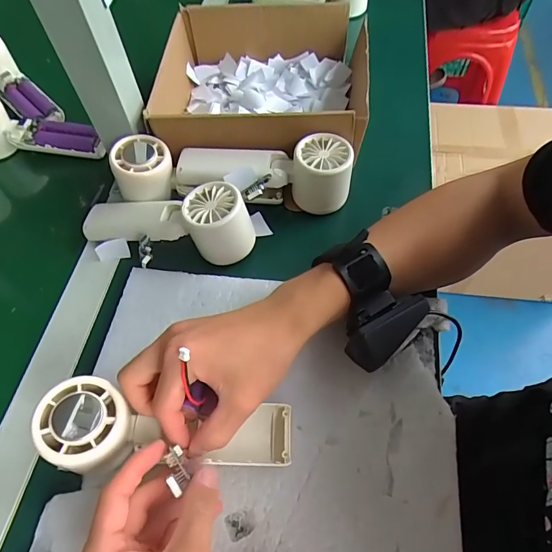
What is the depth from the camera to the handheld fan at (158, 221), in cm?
36.9
